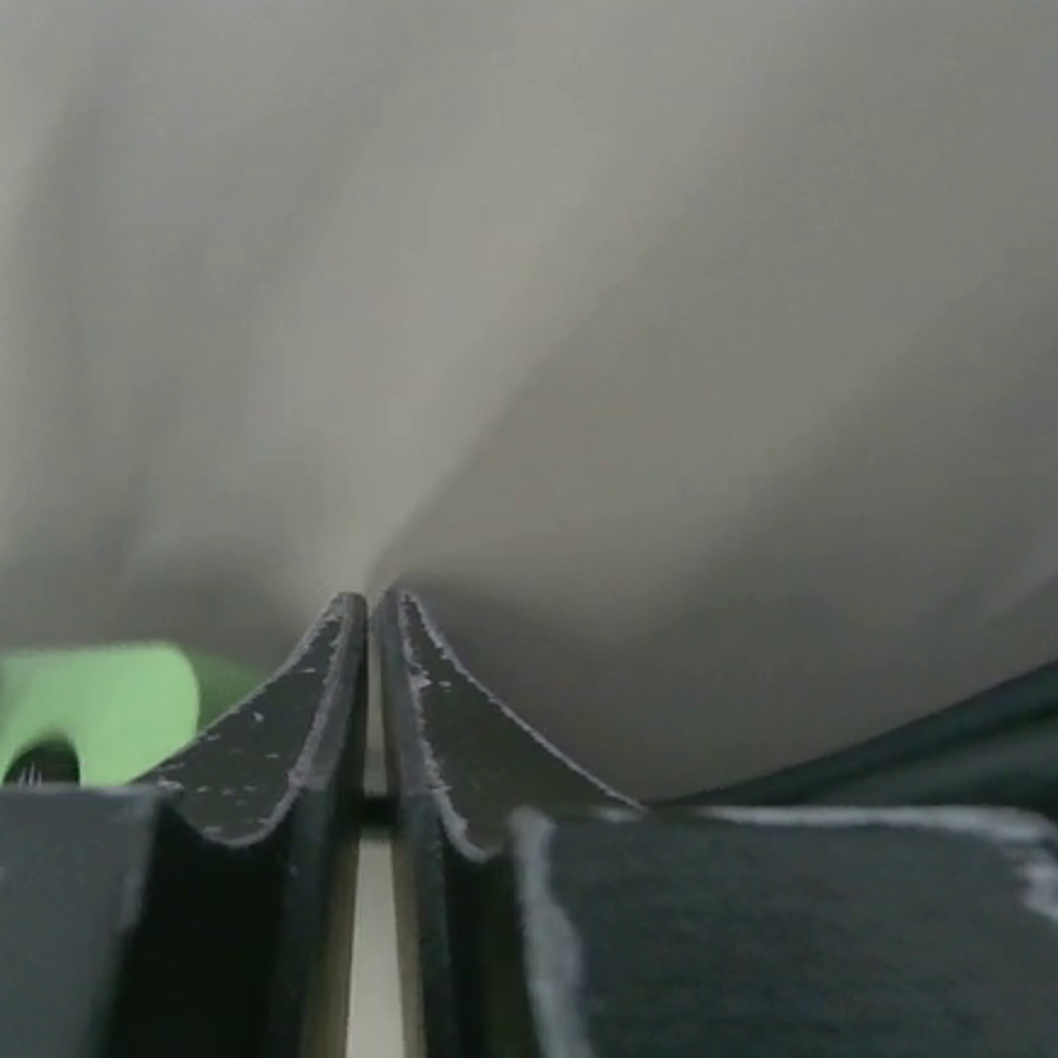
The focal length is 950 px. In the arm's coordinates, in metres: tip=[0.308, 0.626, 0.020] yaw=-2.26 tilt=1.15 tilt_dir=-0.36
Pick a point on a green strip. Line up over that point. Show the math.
Green strip: pixel (110, 707)
Going straight down, the gripper lands at: (394, 613)
Error right in the image: about -0.030 m
Error up in the image: about -0.014 m
Image right, in the arm's axes = (cos(yaw), sin(yaw)) = (cos(-2.26), sin(-2.26)) = (-0.636, -0.772)
Image up, in the arm's axes = (-sin(yaw), cos(yaw)) = (0.772, -0.636)
Move = error right * image right + error up * image up = -0.030 * (-0.636, -0.772) + (-0.014) * (0.772, -0.636) = (0.008, 0.032) m
Goal = tip + move = (0.308, 0.626) + (0.008, 0.032) = (0.316, 0.658) m
Length of the move = sqrt(0.008^2 + 0.032^2) = 0.033 m
Lined up before the move (within 0.02 m)? 0.033 >= 0.02, so no
